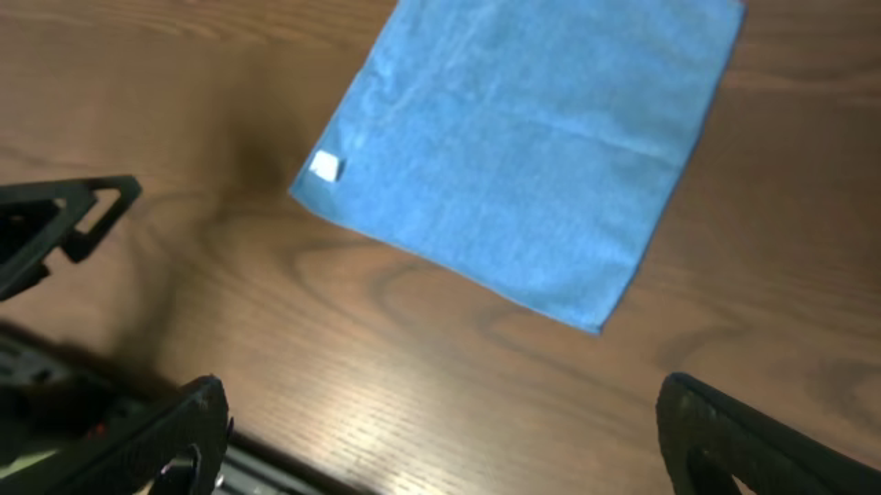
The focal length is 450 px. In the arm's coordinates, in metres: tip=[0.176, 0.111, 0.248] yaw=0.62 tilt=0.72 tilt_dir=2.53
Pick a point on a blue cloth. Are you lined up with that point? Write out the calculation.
Blue cloth: at (512, 132)
Spot straight below the gripper: (534, 372)
Error right in the image: about -0.009 m
Error up in the image: about 0.198 m
Image right, in the arm's axes = (cos(yaw), sin(yaw)) = (cos(0.62), sin(0.62)) = (0.814, 0.581)
Image up, in the arm's axes = (-sin(yaw), cos(yaw)) = (-0.581, 0.814)
Move = error right * image right + error up * image up = -0.009 * (0.814, 0.581) + 0.198 * (-0.581, 0.814) = (-0.122, 0.156) m
New position = tip + move = (0.176, 0.111) + (-0.122, 0.156) = (0.054, 0.267) m
Distance to move = sqrt((-0.122)^2 + 0.156^2) = 0.198 m
Lined up (within 0.02 m)? 0.198 >= 0.02, so no
